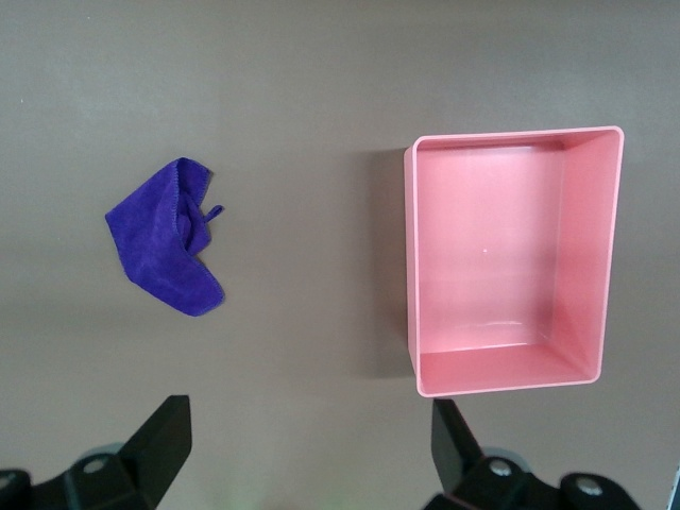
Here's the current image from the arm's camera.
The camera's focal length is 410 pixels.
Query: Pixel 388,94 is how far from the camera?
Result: 533 millimeters.
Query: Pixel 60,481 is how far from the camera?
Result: 103 millimeters.
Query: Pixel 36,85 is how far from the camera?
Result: 510 millimeters.
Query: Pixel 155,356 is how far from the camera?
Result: 602 millimeters.
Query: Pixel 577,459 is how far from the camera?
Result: 680 millimeters.
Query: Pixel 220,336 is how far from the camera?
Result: 599 millimeters.
